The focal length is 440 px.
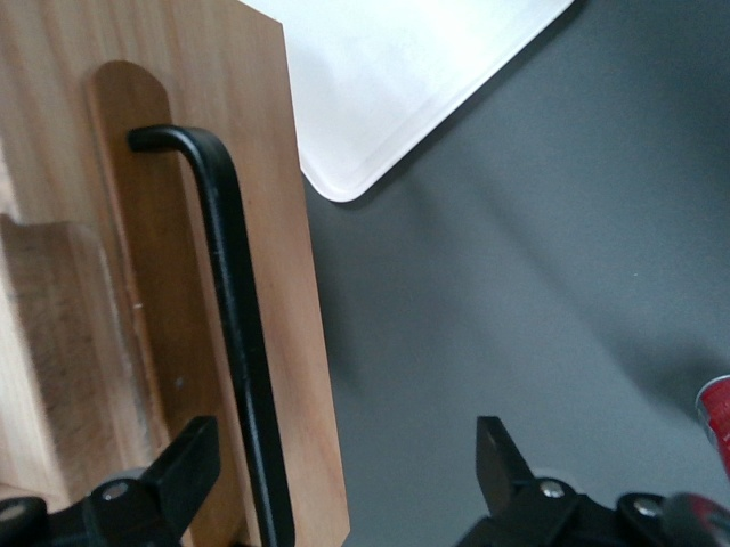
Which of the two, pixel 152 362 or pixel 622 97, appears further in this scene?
pixel 622 97

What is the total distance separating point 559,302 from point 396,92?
0.216 m

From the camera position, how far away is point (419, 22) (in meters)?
0.343

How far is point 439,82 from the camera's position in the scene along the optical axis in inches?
13.62

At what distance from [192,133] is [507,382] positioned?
0.335 meters

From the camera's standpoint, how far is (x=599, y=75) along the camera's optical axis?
1.000ft

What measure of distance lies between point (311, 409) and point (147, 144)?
0.158m

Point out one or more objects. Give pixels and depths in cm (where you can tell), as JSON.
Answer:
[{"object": "red can", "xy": [715, 415]}, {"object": "handle", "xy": [233, 309], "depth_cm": 13.3}]

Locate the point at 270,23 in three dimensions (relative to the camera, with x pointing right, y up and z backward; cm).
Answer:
(-4.9, 12.3, -21.3)

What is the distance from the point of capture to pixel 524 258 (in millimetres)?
353

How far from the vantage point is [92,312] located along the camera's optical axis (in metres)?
0.130

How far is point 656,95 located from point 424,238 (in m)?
0.193

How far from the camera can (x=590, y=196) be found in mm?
324

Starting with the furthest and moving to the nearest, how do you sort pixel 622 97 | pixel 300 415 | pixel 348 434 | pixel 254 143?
1. pixel 348 434
2. pixel 622 97
3. pixel 300 415
4. pixel 254 143

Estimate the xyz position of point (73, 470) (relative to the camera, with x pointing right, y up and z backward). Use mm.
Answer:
(-86, -57, -126)

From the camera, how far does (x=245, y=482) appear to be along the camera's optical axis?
7.13 inches

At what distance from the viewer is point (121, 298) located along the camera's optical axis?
13.4 centimetres

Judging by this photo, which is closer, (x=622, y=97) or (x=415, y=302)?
(x=622, y=97)
